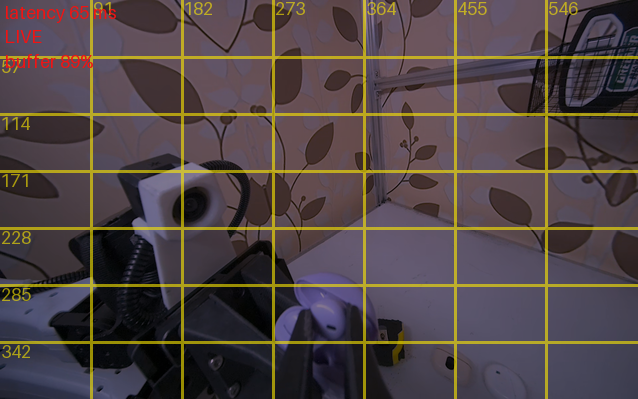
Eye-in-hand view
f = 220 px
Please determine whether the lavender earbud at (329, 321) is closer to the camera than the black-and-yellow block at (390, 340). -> yes
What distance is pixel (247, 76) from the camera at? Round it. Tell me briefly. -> Measured from the camera, pixel (247, 76) is 56 centimeters away.
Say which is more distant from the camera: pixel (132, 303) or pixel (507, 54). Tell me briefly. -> Looking at pixel (132, 303) and pixel (507, 54), the one further back is pixel (507, 54).
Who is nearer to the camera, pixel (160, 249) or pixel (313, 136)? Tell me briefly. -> Between pixel (160, 249) and pixel (313, 136), the one closer to the camera is pixel (160, 249).
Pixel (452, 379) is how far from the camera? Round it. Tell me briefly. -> In camera coordinates, pixel (452, 379) has a depth of 35 centimeters.
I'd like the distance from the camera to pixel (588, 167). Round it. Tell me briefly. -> The range from the camera to pixel (588, 167) is 47 centimeters.
